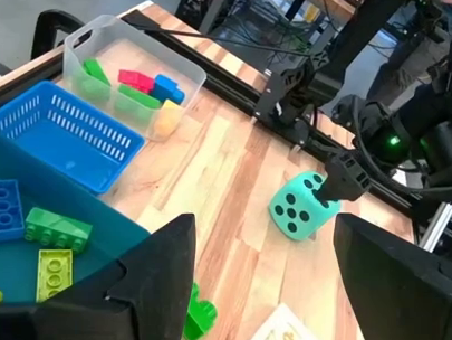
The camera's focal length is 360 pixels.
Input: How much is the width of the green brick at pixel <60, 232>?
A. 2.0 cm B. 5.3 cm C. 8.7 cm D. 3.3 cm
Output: D.
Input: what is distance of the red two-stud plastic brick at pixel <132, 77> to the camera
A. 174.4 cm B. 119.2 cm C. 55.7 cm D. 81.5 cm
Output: C.
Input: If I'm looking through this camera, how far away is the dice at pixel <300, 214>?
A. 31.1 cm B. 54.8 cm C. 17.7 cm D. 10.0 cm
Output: B.
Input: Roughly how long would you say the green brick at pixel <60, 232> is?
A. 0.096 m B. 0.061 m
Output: B.
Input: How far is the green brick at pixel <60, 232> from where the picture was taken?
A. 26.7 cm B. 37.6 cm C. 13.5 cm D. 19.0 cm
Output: B.
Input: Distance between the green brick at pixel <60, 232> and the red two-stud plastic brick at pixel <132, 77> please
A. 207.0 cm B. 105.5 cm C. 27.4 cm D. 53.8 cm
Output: C.
